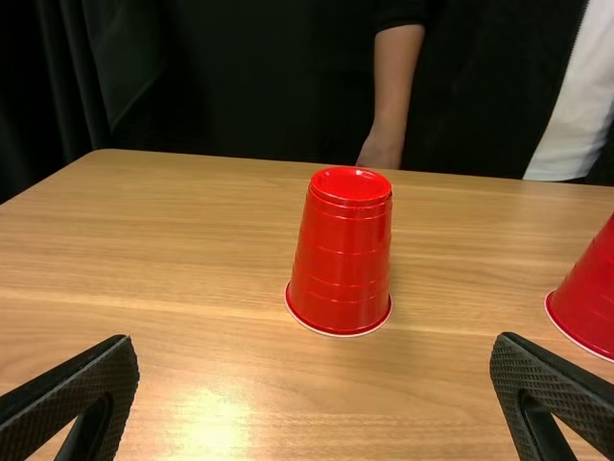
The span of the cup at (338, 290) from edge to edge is 2.8 inches.
